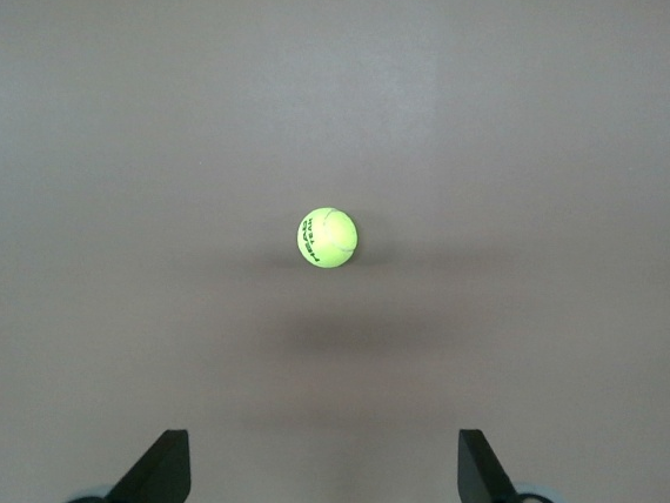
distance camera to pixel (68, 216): 0.559 m.
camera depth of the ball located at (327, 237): 0.486 m.
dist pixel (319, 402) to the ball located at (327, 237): 0.231 m.
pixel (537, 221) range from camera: 0.524 m.
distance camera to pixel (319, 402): 0.583 m.
